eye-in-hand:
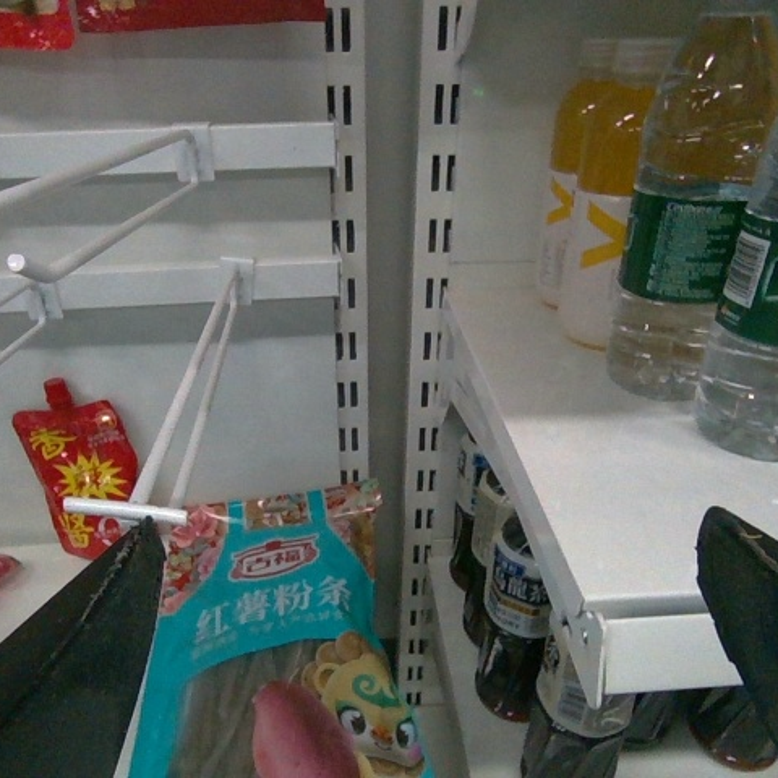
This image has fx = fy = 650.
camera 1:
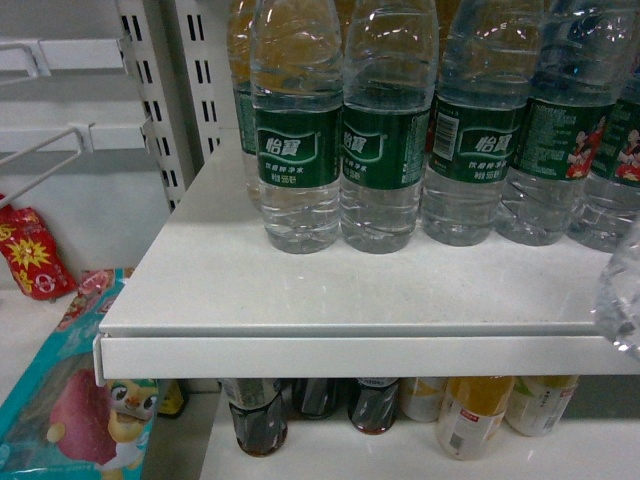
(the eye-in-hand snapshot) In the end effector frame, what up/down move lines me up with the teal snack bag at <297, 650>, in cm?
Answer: Down 31.0cm
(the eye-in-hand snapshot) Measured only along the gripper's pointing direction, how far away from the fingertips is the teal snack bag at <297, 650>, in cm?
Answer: 23.1cm
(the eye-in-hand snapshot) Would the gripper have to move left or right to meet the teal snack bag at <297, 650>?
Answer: Left
